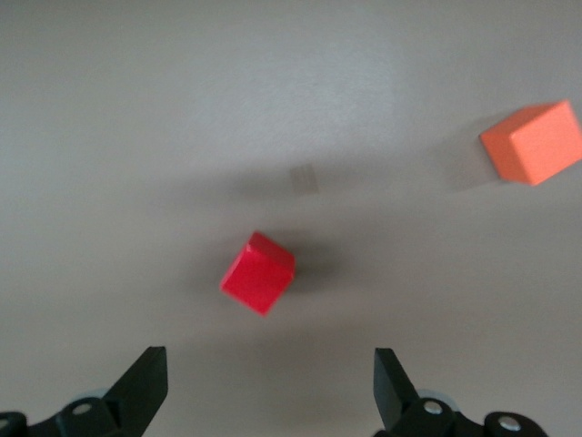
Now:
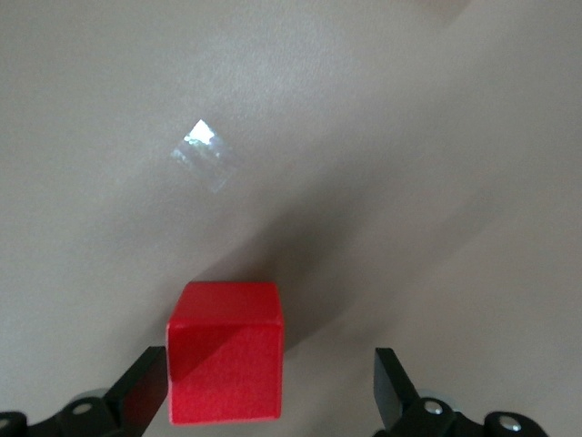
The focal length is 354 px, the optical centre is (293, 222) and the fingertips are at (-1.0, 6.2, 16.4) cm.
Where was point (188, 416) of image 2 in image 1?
[231, 287]
